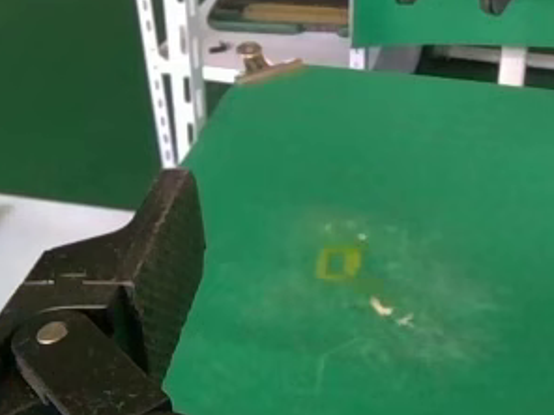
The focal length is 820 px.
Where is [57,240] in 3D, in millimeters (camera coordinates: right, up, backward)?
(-195, -28, -786)

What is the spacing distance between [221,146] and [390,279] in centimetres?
20.8

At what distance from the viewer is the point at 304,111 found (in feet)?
2.43

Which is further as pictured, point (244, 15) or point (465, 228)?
point (244, 15)

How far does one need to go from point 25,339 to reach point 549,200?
57.6 centimetres

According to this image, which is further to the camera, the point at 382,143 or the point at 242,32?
the point at 242,32

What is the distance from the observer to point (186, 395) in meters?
0.50

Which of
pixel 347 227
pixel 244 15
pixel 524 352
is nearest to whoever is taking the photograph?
pixel 524 352

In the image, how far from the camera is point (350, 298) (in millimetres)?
560

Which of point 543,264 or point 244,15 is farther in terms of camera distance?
point 244,15

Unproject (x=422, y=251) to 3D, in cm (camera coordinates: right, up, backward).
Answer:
(10.8, -3.2, -59.2)

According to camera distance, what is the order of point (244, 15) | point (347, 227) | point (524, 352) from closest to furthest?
point (524, 352)
point (347, 227)
point (244, 15)

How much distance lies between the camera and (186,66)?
27.58 inches

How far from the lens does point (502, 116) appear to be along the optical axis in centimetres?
72.8

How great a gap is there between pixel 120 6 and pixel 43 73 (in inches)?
18.34

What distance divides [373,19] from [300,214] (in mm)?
789

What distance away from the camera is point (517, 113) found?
2.412 ft

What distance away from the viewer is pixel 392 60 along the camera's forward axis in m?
1.79

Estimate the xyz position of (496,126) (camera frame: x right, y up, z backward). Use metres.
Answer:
(0.200, 0.074, -0.717)

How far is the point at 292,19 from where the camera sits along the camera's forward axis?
184.9 cm

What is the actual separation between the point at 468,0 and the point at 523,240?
782mm

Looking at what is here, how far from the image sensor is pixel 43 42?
2.58m

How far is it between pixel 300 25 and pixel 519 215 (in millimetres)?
1317
